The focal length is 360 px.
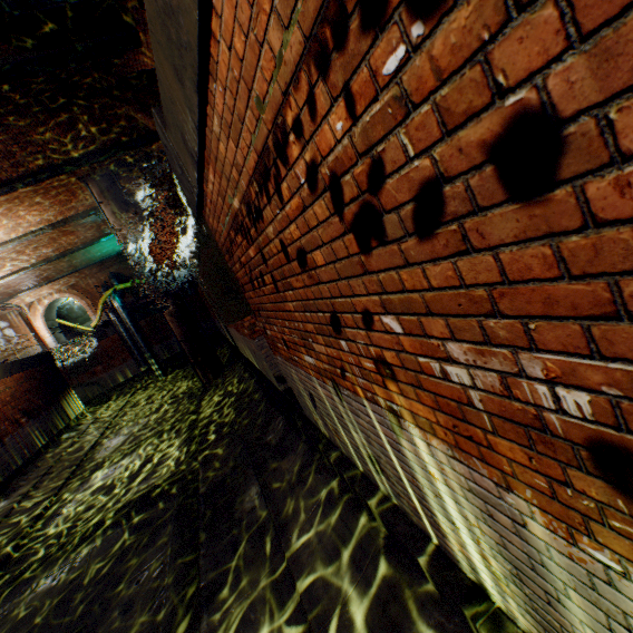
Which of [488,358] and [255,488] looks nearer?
[488,358]

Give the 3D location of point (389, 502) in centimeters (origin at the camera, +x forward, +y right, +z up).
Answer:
(337, 69, -173)

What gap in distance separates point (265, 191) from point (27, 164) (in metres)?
13.1

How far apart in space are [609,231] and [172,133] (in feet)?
13.0

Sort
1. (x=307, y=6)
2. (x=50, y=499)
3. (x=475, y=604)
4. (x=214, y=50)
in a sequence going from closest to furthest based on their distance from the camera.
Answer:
(x=307, y=6), (x=214, y=50), (x=475, y=604), (x=50, y=499)

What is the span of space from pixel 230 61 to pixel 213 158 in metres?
1.30

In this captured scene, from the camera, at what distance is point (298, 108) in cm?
137

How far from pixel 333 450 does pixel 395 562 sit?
5.48 ft

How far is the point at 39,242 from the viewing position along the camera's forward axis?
720 inches

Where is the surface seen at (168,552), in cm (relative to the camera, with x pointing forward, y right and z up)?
(616, -249, -398)

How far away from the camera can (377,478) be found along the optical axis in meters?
3.55

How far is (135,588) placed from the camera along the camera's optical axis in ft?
19.2

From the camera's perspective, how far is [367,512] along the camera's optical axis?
3726mm

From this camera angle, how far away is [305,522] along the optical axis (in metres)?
4.43

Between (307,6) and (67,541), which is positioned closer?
(307,6)

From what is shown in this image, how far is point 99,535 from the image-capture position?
25.7 ft

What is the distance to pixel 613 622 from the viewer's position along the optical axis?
126 cm

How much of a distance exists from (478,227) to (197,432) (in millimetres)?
11532

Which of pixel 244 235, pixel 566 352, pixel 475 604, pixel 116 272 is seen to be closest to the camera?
pixel 566 352

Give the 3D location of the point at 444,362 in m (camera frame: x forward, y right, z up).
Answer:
(1.37, 0.49, -0.18)

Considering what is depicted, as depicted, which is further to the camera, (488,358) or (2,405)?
(2,405)

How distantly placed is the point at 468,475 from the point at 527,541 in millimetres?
313

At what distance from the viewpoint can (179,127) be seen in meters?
3.13
